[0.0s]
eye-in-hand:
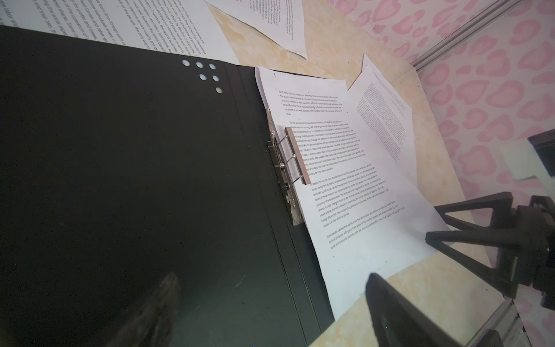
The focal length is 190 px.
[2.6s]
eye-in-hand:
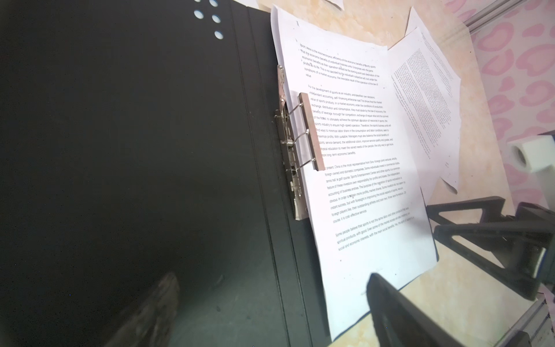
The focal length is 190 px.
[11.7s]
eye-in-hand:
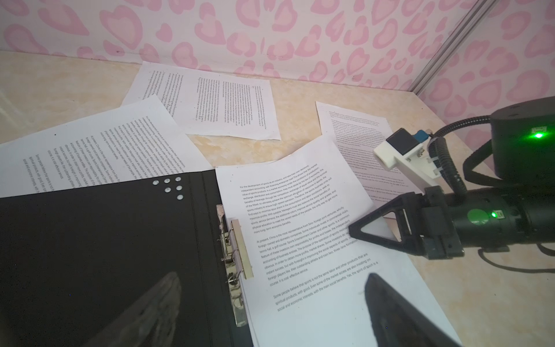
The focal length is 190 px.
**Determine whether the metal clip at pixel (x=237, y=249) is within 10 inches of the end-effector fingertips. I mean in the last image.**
yes

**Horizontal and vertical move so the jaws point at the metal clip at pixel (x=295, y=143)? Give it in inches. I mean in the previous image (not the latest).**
The gripper is lined up with the metal clip at pixel (x=295, y=143) once it moves 1.0 inches right and 1.2 inches up.

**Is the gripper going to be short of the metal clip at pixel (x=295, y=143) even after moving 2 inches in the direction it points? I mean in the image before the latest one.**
yes

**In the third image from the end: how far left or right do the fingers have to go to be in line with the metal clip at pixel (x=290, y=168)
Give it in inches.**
The off-center distance of the metal clip at pixel (x=290, y=168) from the gripper centerline is 1.0 inches right.

